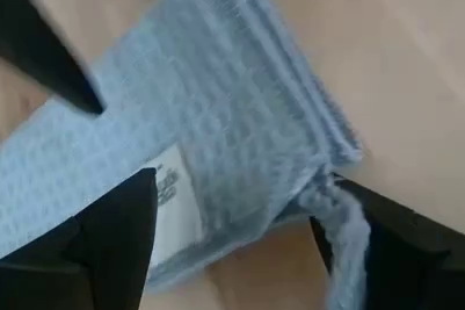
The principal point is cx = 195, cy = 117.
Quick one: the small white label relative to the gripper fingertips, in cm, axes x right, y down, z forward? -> (-1.7, 1.4, 1.8)
